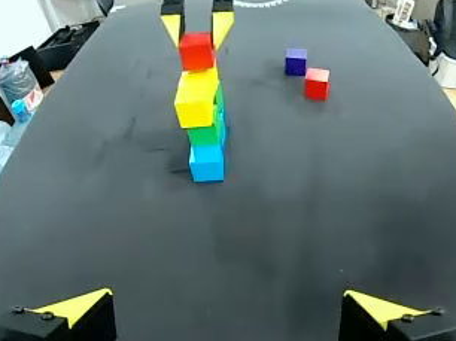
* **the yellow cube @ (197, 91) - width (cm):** 3
